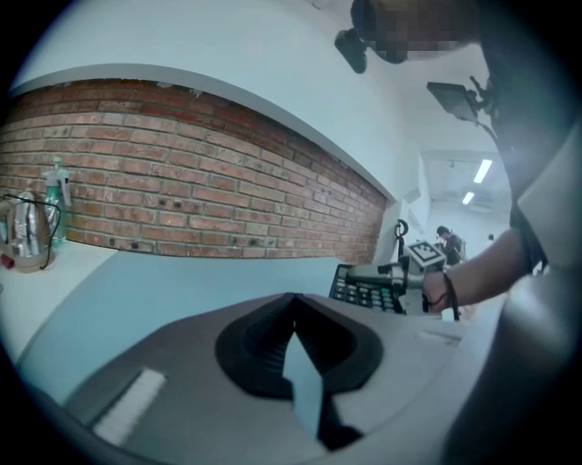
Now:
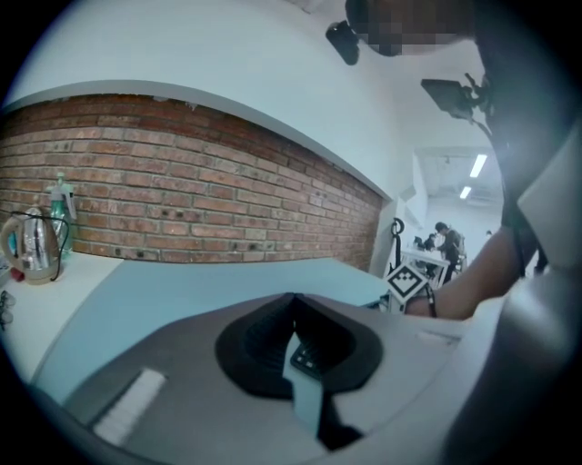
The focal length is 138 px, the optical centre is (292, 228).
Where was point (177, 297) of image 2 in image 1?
[170, 292]
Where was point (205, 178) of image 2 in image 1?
[206, 167]
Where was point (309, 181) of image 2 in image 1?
[314, 176]
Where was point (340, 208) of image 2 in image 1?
[345, 206]
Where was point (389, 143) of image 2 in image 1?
[396, 143]
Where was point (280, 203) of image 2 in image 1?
[284, 198]
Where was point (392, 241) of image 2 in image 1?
[395, 243]
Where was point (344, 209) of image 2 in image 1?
[348, 208]
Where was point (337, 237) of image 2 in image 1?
[341, 236]
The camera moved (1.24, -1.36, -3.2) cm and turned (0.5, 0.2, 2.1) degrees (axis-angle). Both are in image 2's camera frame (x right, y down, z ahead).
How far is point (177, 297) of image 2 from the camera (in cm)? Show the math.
Match in image 1: (170, 292)
Lens distortion: too large to triangulate
Estimated depth ≈ 32.2 cm
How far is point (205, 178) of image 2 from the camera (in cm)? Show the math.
Match in image 1: (206, 167)
Lens distortion: too large to triangulate
Estimated depth ≈ 49.2 cm
